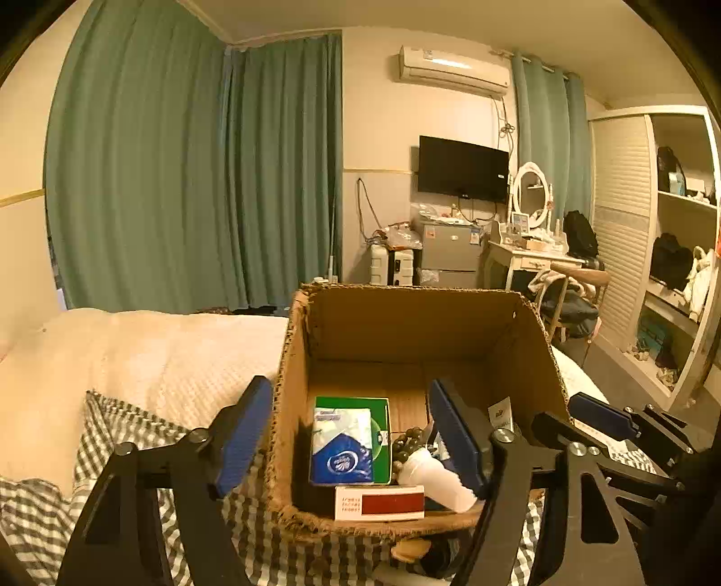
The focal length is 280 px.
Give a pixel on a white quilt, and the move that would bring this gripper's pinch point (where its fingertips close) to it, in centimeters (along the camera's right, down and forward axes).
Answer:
(157, 356), offset (-35.8, 5.3, 28.9)

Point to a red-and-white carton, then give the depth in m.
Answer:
(378, 503), 0.178 m

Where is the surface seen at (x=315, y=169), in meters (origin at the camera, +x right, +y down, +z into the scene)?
(-0.262, -1.052, 1.904)

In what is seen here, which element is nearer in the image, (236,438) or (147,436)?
(236,438)

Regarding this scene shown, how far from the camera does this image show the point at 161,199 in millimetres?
1148

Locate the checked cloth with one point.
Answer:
(112, 432)

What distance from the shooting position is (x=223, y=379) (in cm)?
37.3

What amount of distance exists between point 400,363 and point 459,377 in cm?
9.2

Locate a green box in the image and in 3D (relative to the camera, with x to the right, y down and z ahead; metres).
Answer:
[381,418], at (0.030, 0.107, 0.256)

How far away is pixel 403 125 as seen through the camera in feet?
5.531

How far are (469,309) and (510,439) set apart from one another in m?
0.260

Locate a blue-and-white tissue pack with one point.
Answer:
(342,446)

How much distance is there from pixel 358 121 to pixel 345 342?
1.970m

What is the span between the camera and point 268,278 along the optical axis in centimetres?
224.2

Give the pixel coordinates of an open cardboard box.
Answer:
[293, 405]

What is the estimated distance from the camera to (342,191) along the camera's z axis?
1.921 meters

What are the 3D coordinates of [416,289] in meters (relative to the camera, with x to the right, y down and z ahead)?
(0.071, -0.020, 0.291)

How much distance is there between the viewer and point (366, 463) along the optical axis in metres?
0.207

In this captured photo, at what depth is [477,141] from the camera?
5.476ft

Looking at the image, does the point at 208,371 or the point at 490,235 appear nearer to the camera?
the point at 208,371

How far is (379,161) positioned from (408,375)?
6.101 feet

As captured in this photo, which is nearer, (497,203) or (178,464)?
(178,464)

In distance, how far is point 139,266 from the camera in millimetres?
1024
